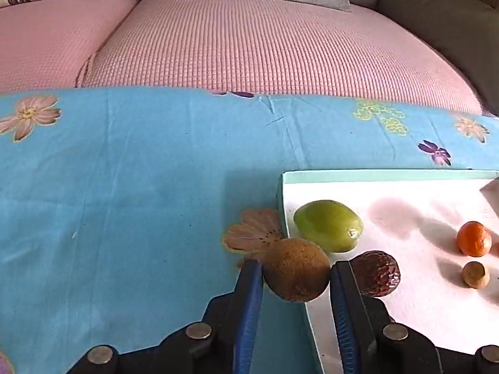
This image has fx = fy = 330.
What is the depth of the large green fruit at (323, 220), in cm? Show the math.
Physical span ≈ 5.1 cm
Edges: (300, 206), (357, 241)
Apparent span = √((357 − 300)² + (241 − 206)²) = 67 px
Distance = focal length × physical span ÷ apparent span = 330 × 5.1 ÷ 67 = 25.1 cm
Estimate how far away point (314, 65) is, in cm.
47.8
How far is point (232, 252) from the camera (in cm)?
23.9
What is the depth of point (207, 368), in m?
0.067
